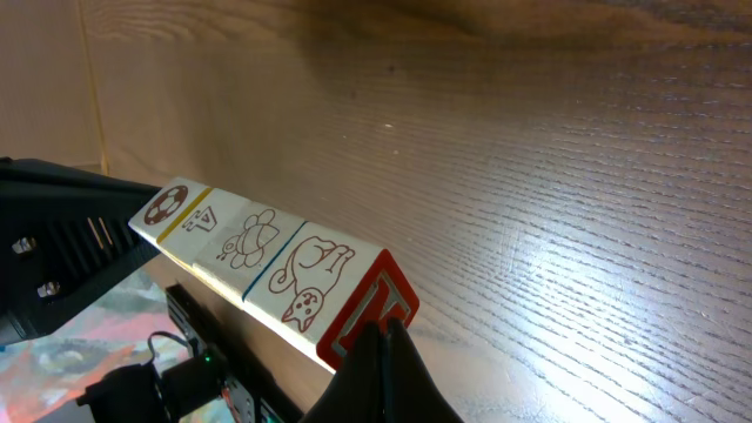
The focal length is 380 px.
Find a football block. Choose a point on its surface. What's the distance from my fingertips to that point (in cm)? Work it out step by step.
Where the fingertips would meet: at (371, 349), depth: about 9.5 cm
Football block: at (311, 280), depth: about 9.9 cm
Ahead = object depth - fingertip depth = 9.9 - 9.5 = 0.4 cm
Right of the fingertips: about -1.6 cm
Down from the fingertips: about -1.7 cm
Distance = sqrt(ahead^2 + right^2 + down^2) = sqrt(0.4^2 + (-1.6)^2 + (-1.7)^2) = 2.4 cm
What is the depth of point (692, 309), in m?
0.15
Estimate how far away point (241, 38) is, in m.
0.34
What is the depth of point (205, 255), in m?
0.12
